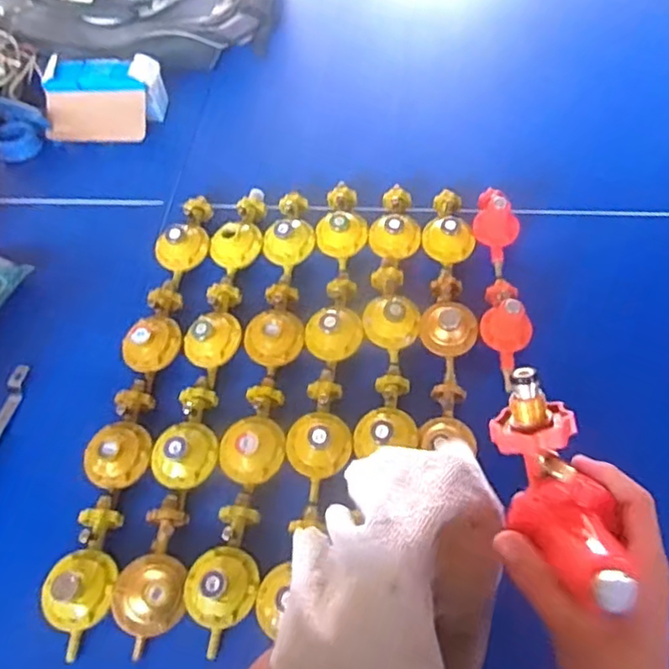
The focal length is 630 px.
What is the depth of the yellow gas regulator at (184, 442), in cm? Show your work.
Edges: (216, 394), (165, 489)
Actual size ~ 14.3 cm
Size in the image = sqrt((216 - 165)**2 + (489 - 394)**2) = 108 px
Depth = focal length * actual size / size in the image = 630 * 14.3 / 108 = 83.4 cm
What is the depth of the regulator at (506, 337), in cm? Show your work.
Edges: (500, 278), (507, 384)
Actual size ~ 14.8 cm
Size in the image = sqrt((507 - 500)**2 + (384 - 278)**2) = 106 px
Depth = focal length * actual size / size in the image = 630 * 14.8 / 106 = 88.0 cm
